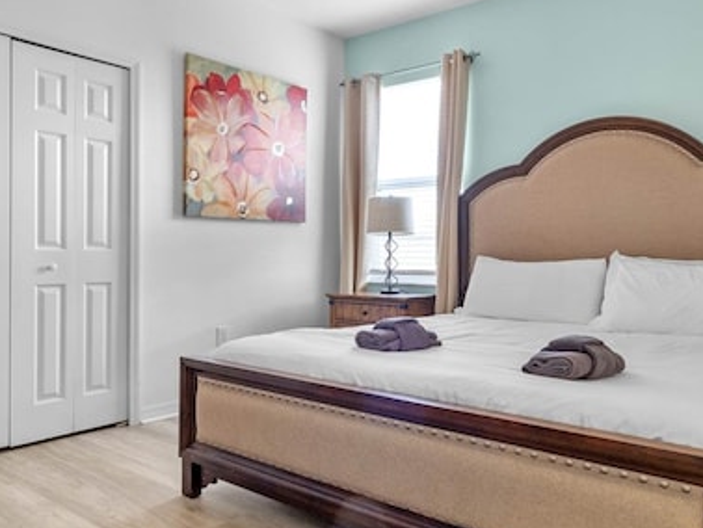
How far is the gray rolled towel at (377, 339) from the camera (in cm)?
224.2
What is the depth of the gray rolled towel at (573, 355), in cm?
181.0
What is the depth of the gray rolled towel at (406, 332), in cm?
228.9
